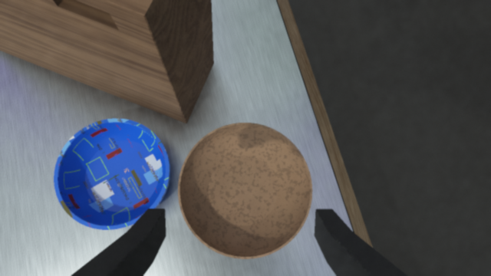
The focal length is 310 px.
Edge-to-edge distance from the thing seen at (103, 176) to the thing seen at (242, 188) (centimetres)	0.9 cm
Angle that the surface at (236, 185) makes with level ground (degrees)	0°
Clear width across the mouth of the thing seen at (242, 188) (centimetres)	11.1 cm
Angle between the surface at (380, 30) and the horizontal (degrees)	90°
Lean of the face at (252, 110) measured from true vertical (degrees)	90°
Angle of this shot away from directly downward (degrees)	14°
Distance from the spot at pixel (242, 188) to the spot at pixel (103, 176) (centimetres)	13.0 cm
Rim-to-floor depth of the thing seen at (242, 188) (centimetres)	3.4 cm
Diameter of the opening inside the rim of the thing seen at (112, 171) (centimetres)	8.8 cm
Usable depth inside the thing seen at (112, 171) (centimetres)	2.7 cm
